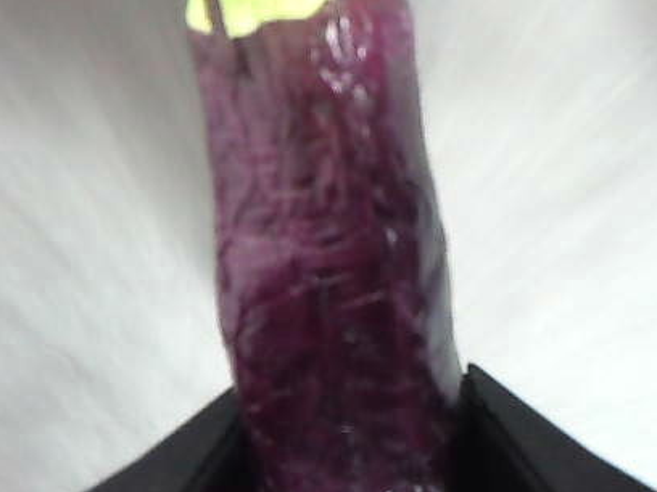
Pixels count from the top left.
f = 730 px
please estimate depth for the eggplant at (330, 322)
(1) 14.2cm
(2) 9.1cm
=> (2)
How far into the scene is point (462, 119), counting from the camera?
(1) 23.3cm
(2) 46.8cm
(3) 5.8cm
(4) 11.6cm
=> (1)
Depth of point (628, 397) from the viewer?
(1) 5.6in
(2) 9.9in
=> (2)
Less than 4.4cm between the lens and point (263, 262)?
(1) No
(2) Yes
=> (1)
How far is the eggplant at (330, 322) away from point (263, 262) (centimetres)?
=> 1.1cm
